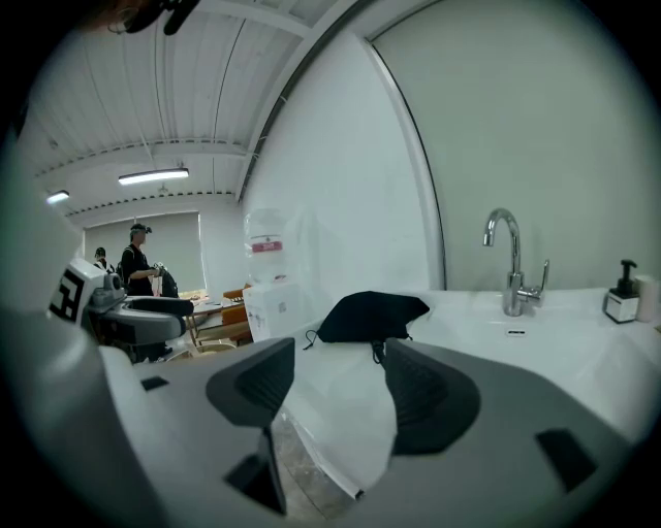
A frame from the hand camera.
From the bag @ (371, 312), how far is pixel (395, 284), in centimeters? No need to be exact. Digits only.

25

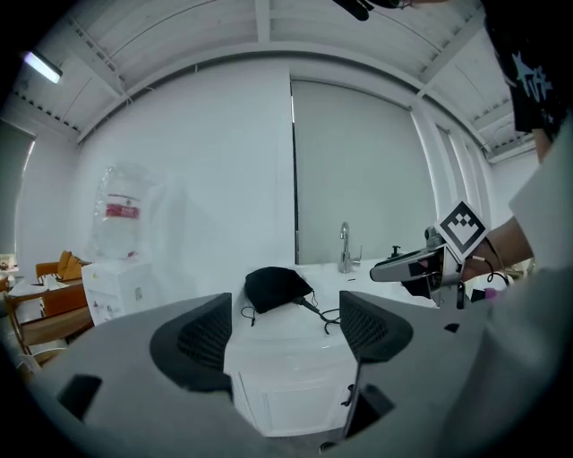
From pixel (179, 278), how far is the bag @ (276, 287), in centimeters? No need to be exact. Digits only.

65

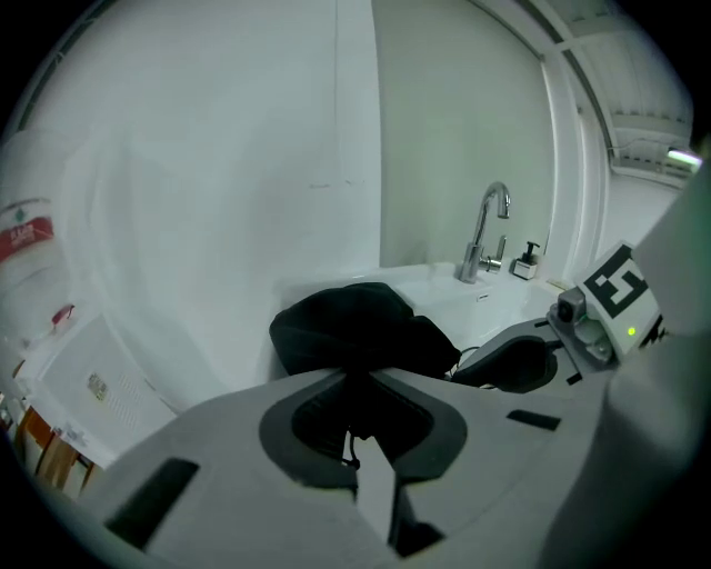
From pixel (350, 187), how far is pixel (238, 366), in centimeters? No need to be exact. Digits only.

58

